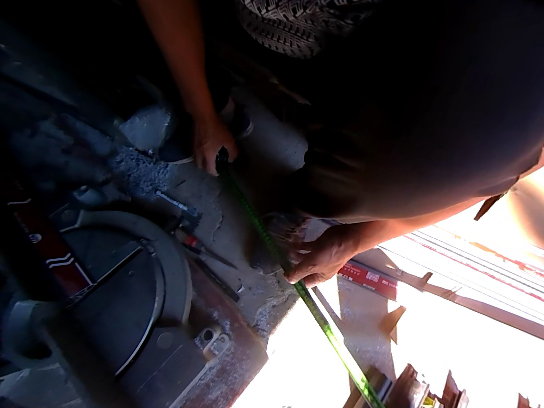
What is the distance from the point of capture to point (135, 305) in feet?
1.37

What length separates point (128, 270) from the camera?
42.1cm

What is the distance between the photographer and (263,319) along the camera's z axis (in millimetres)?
497

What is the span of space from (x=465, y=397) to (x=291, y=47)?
659 millimetres

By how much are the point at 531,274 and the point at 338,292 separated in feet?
1.49

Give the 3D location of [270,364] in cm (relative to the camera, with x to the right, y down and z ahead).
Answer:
(-0.3, 32.3, 46.2)

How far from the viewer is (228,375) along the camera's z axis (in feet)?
1.41

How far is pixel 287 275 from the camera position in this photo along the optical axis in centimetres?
45.3

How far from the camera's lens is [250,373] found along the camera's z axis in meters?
0.43

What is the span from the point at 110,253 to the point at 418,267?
670 millimetres

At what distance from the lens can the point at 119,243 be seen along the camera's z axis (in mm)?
436

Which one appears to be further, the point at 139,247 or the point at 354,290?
the point at 354,290

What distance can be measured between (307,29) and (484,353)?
2.232ft

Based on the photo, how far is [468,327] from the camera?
49.8 cm

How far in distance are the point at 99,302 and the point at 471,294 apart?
2.521 feet

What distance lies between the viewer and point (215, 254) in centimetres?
54.9

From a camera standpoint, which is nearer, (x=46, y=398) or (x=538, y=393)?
(x=46, y=398)

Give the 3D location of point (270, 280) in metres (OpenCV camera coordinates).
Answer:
(-0.003, 0.176, 0.530)

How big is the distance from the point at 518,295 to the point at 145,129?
0.97 m

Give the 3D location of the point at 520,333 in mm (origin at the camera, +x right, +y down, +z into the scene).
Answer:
(528, 275, 489)

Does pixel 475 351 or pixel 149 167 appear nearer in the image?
pixel 475 351
